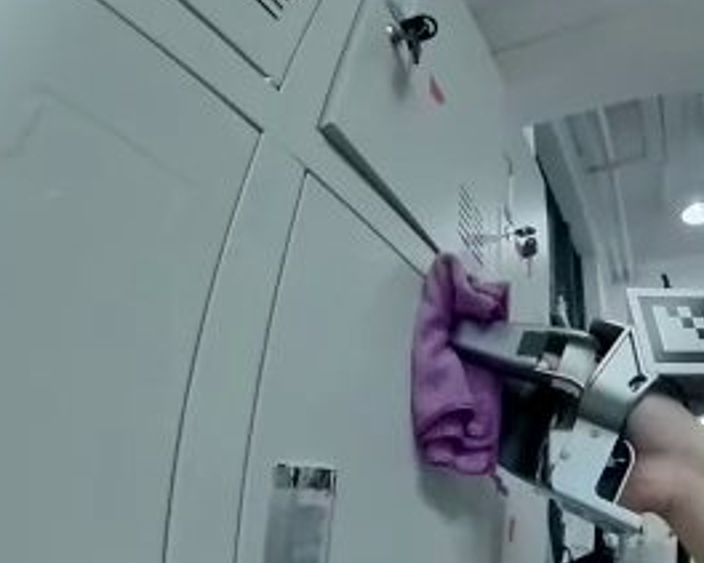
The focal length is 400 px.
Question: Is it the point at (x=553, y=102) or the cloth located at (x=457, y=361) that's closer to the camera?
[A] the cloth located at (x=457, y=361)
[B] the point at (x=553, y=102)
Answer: A

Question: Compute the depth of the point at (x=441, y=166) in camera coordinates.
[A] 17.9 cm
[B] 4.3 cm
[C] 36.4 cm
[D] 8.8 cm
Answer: C

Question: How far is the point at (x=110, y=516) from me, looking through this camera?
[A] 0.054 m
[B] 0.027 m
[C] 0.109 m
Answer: C

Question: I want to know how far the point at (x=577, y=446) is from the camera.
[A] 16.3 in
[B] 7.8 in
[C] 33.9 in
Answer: B

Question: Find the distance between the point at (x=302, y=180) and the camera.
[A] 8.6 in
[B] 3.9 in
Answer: A

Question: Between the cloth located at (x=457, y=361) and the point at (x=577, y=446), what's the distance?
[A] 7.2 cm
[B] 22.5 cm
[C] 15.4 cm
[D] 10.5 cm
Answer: D

